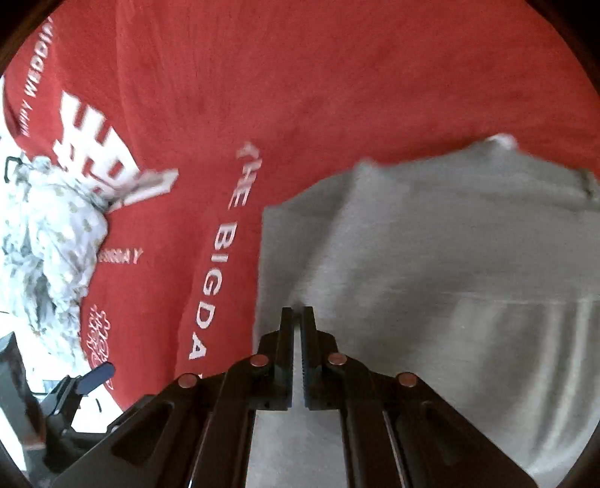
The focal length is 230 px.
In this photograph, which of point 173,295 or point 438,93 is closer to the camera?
point 438,93

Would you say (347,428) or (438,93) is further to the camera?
(438,93)

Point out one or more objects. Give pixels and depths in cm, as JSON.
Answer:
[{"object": "grey garment", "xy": [431, 244], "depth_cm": 13.1}]

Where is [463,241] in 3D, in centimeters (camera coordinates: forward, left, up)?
(12.2, -11.1, 1.0)

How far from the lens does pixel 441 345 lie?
0.11 meters

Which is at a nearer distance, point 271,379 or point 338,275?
point 271,379

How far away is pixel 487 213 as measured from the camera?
0.12m

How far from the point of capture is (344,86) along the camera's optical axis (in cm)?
15.9

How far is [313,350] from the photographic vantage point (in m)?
0.09

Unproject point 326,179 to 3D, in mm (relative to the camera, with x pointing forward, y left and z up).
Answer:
(176, -25, 61)

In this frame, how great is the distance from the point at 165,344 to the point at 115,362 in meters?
0.17

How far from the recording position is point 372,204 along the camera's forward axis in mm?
156

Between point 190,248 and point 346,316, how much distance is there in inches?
7.56

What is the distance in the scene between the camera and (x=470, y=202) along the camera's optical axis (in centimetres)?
12.4

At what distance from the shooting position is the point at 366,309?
0.14 m

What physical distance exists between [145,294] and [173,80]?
265 millimetres

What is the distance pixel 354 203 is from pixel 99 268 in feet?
1.61

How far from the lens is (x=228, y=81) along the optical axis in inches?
6.77
